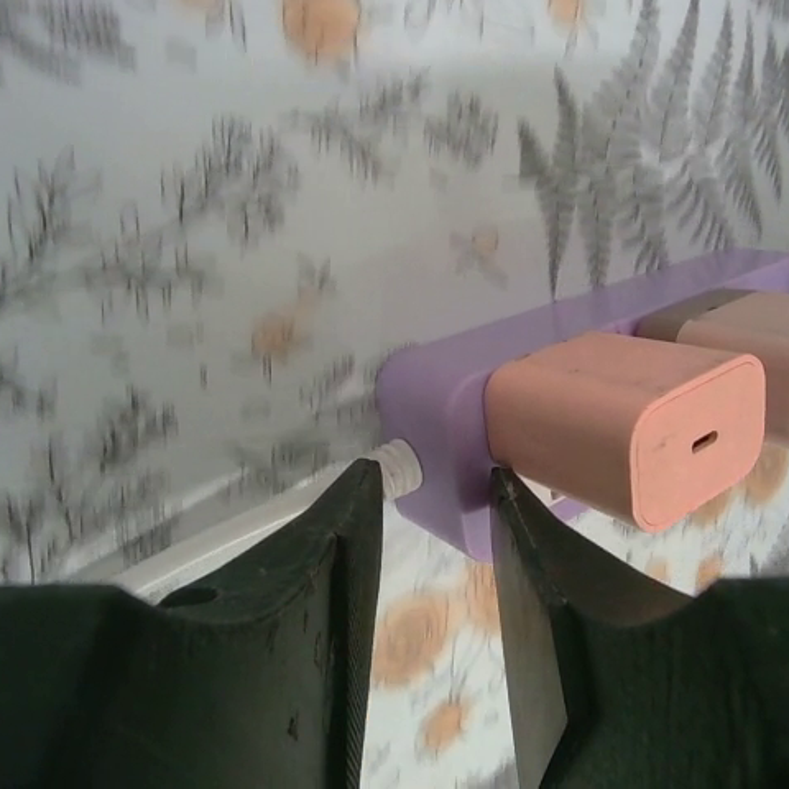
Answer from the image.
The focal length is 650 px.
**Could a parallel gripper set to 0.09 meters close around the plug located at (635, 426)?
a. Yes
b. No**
a. Yes

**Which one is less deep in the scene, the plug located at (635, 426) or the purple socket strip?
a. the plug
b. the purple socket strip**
a. the plug

